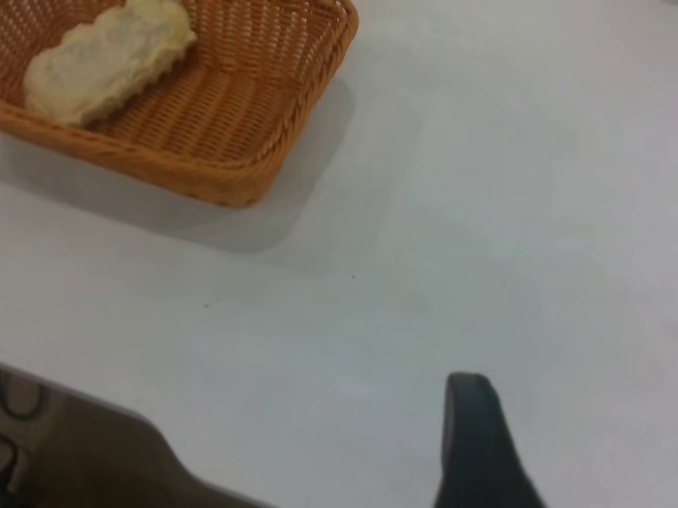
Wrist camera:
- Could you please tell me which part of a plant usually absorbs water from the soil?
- The roots usually absorb water from the soil.
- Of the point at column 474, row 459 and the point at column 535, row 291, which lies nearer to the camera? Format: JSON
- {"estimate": "point at column 474, row 459"}
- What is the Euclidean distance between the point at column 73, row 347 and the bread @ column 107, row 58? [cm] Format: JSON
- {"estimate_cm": 21.6}
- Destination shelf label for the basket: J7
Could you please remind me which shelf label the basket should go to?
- The basket should go to shelf J7.
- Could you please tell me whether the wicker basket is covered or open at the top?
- Open at the top.
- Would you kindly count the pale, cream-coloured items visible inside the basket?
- There is one pale, cream-coloured item visible in the basket.
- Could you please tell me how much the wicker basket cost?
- I can't tell from the photo.
